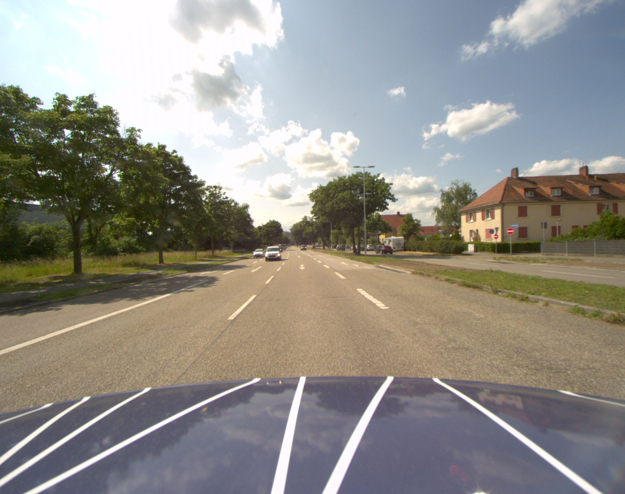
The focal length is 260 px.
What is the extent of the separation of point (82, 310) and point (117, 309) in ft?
3.78

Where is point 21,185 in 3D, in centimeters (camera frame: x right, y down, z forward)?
(-1352, -284, 1151)

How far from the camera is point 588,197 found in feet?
113

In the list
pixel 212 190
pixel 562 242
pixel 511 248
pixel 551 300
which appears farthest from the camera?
pixel 212 190

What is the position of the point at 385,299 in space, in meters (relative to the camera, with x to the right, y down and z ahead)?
(2.17, 1.56, 7.79)

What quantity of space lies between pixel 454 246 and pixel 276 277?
26.1 m

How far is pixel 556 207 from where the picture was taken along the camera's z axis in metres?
34.3

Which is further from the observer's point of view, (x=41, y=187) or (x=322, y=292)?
(x=41, y=187)

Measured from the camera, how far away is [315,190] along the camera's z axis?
124 ft

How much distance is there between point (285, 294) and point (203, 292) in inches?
152

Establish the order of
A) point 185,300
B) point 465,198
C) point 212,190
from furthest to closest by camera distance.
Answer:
point 465,198 > point 212,190 > point 185,300

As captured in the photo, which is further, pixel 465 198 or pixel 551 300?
pixel 465 198

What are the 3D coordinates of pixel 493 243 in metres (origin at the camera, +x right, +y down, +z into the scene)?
(21.46, -0.38, 31.54)

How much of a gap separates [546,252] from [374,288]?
24.5 m

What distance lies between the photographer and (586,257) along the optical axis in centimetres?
2075

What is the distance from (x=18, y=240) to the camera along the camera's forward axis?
26543 millimetres

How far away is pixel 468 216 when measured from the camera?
41044 millimetres

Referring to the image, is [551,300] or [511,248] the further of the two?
[511,248]

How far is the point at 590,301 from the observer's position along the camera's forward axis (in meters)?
6.08

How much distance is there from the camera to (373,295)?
27.9ft

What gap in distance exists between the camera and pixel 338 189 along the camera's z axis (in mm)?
31669

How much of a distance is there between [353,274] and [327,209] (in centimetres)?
1862

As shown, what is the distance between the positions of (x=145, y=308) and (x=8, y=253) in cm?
3113
